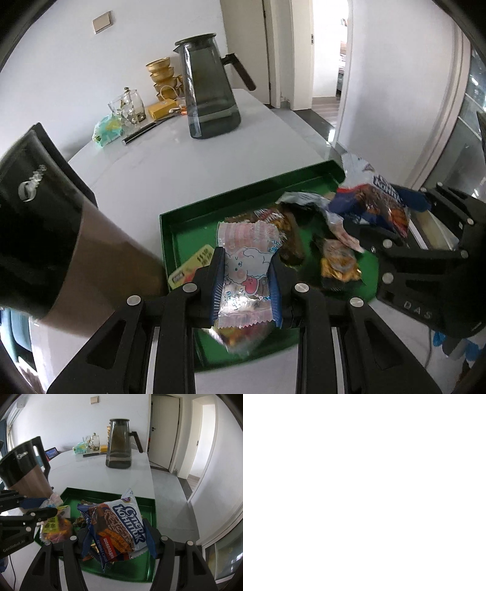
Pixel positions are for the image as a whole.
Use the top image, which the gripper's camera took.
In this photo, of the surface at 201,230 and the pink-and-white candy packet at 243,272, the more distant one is the surface at 201,230.
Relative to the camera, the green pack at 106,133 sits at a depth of 47.2 cm.
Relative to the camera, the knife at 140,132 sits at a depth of 48.5 cm.
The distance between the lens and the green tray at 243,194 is 27.9 cm.
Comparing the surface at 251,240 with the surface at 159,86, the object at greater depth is the surface at 159,86.
